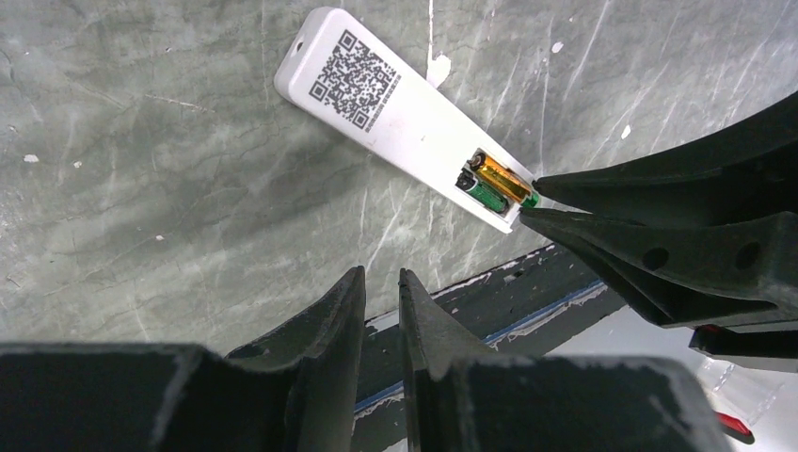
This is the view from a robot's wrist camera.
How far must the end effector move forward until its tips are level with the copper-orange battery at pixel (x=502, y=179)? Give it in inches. 2.6in along the approach axis.
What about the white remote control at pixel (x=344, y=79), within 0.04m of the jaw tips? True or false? false
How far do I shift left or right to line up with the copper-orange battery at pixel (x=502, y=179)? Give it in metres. 0.058m right, roughly.
